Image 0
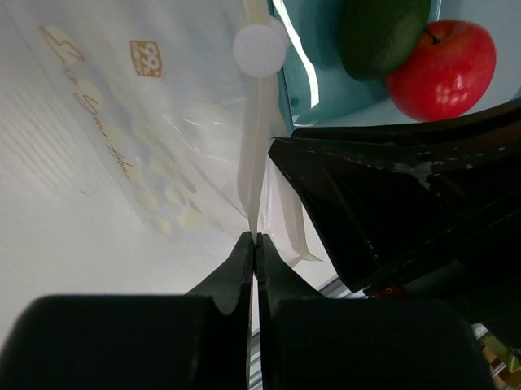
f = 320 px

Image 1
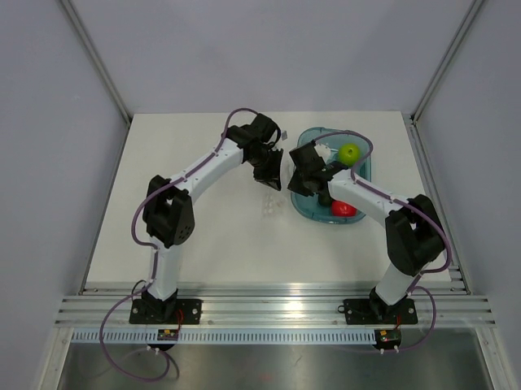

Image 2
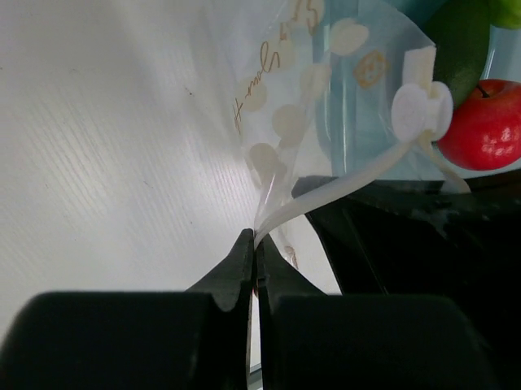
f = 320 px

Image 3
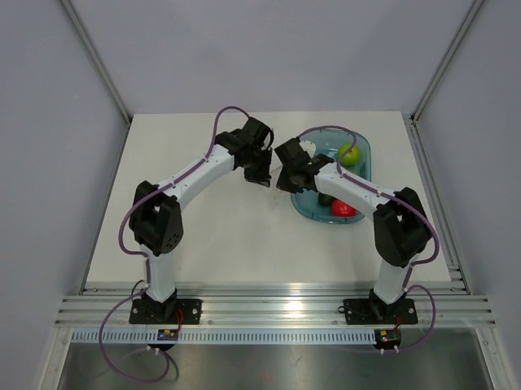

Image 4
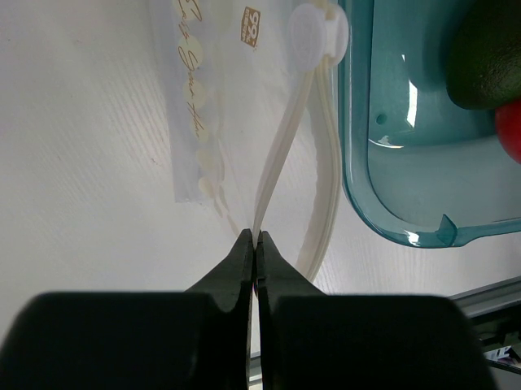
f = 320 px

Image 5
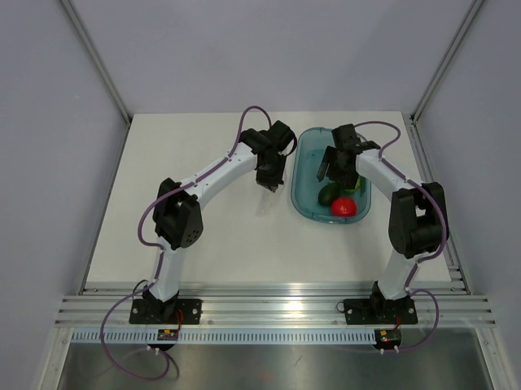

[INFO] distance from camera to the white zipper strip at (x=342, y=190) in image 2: 142 mm.
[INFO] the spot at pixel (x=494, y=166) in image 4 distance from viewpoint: 250 mm.
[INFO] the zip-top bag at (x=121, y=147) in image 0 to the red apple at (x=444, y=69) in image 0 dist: 243 mm.
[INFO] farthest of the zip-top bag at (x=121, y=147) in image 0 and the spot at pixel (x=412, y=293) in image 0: The zip-top bag at (x=121, y=147) in image 0.
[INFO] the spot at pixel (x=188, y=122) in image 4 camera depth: 231 mm.
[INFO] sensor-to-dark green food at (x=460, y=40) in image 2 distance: 227 mm.
